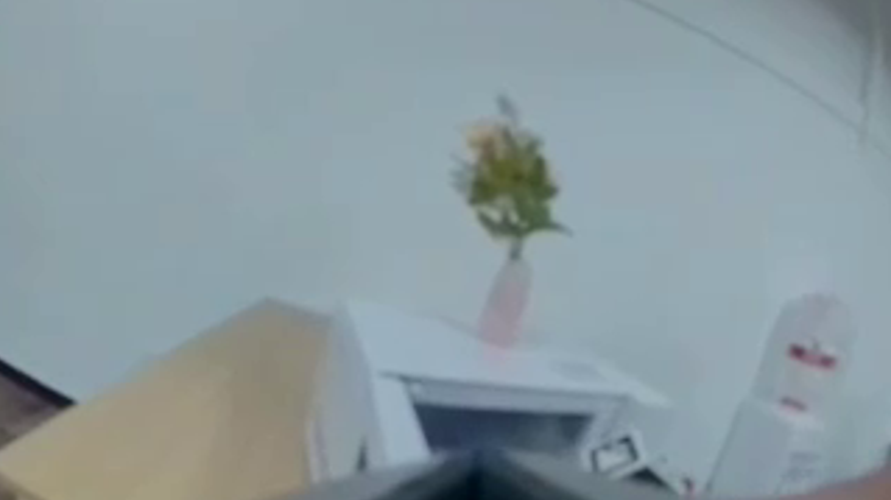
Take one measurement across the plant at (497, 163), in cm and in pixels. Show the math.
Physical size ≈ 17.5 cm
Edges: (472, 126), (543, 230)
Size in the image = sqrt((543 - 472)^2 + (230 - 126)^2) = 126 px
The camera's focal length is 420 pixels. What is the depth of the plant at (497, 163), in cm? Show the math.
Distance from the camera = focal length * physical size / size in the image = 420 * 17.5 / 126 = 58.3 cm
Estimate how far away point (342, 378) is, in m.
0.472
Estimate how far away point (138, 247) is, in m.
1.203
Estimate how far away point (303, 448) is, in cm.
61.2
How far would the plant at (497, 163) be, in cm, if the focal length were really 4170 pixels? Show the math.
Distance from the camera = focal length * physical size / size in the image = 4170 * 17.5 / 126 = 579.2 cm
